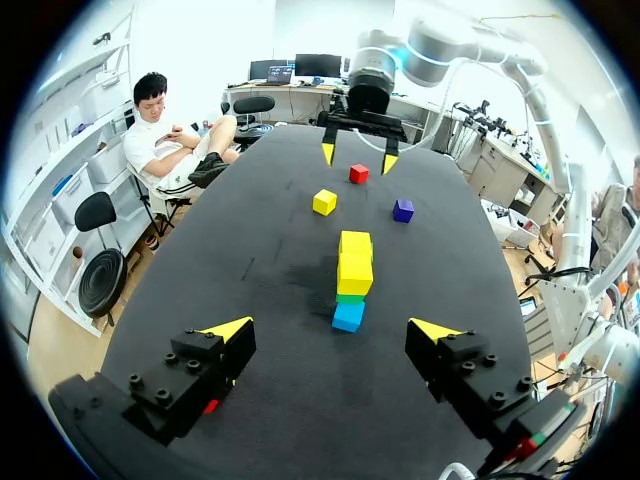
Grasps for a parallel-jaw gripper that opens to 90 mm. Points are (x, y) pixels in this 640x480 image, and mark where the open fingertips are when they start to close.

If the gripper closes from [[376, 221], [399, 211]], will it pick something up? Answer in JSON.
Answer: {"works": false, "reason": "finger_hits_object"}

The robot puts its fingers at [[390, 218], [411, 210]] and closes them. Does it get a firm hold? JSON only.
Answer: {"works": true}

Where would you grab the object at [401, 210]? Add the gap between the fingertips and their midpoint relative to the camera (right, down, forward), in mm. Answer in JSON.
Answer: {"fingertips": [[392, 203], [397, 224]], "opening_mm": 60, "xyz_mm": [125, -60, 388]}

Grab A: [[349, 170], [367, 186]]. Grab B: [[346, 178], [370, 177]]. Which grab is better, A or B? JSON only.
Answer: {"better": "B", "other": "blocked"}

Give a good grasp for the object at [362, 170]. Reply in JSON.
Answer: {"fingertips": [[345, 180], [370, 174]]}

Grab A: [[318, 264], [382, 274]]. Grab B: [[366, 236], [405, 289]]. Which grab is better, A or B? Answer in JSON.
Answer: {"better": "A", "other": "misses"}

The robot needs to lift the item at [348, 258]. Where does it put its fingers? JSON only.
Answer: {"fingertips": [[327, 269], [374, 274]]}

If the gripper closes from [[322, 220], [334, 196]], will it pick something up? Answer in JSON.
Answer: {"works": true}

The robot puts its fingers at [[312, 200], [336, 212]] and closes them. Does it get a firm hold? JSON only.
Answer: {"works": true}

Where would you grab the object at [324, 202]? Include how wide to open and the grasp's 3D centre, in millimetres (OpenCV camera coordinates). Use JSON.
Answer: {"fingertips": [[306, 200], [338, 216]], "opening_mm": 71, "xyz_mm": [-13, -66, 376]}

